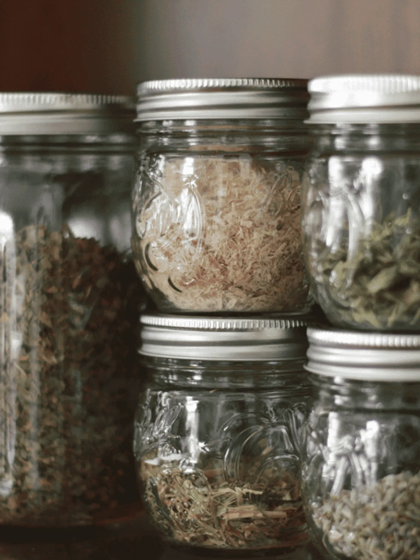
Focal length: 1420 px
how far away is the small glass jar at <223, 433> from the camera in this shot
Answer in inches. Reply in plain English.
About 22.7 in from the camera.
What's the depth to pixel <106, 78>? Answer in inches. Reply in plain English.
Approximately 29.8 in.
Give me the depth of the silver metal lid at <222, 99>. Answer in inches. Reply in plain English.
22.6 in or so.
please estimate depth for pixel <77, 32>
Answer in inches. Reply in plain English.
Estimated at 29.8 in.
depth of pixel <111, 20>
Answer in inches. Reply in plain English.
Estimated at 29.6 in.
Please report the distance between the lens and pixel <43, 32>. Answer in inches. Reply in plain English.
30.0 in.
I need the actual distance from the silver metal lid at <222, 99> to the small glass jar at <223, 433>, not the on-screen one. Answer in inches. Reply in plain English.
Just about 5.3 in.
